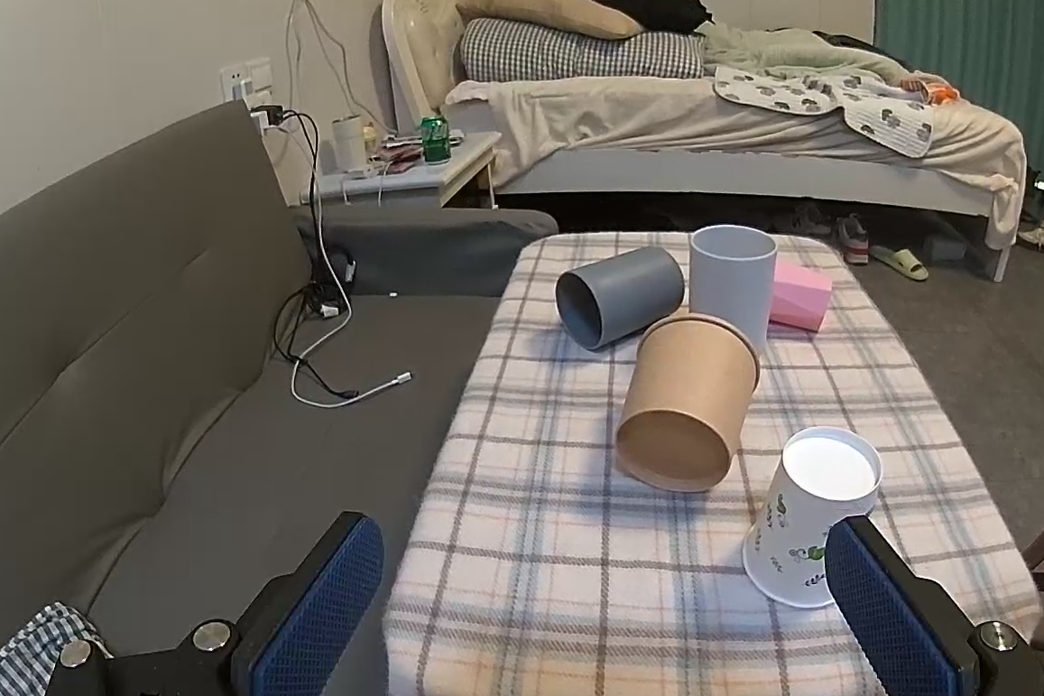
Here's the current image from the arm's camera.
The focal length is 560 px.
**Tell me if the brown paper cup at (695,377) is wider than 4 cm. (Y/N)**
Y

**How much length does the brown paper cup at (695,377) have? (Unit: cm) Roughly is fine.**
around 12 cm

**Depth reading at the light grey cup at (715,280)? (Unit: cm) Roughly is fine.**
around 42 cm

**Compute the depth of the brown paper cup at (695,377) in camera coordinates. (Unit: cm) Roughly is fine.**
around 33 cm

